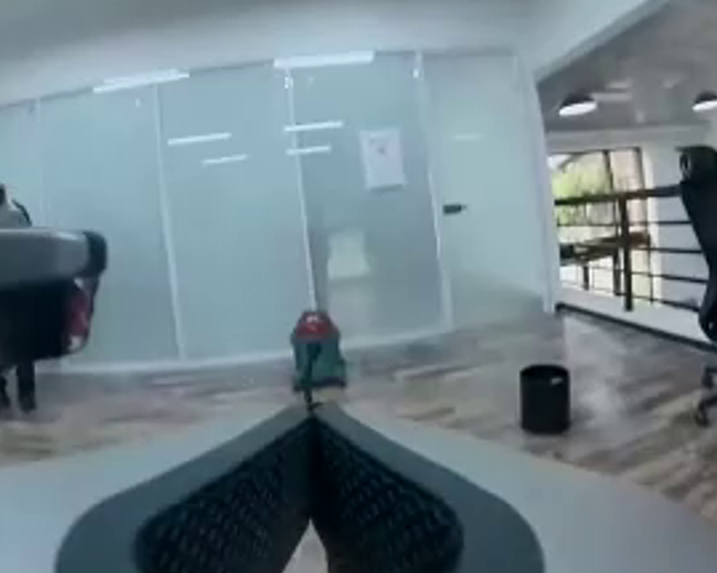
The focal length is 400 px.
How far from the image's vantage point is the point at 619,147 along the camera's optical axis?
5.350 m

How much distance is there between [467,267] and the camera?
336.8 cm

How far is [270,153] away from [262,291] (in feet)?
3.557

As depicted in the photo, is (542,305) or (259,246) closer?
(259,246)

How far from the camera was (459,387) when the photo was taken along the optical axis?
2311mm

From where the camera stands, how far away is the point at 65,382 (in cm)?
257.1

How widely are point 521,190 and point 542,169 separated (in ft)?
0.936

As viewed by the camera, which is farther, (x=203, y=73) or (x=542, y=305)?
(x=542, y=305)

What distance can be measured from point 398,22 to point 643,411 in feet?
10.479

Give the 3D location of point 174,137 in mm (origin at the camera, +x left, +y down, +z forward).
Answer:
(1417, -1125, 2751)

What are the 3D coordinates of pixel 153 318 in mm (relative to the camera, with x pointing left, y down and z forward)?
(1592, 287, 2934)

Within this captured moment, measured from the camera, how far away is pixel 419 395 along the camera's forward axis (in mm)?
2279

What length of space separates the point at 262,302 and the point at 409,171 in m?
1.569

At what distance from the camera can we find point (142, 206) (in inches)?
109.66

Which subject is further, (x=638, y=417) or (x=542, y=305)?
(x=542, y=305)

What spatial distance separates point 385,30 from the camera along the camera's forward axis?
9.533ft

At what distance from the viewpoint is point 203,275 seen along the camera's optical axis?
2.965m

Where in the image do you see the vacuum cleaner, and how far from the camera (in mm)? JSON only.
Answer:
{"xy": [313, 342], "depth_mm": 2529}
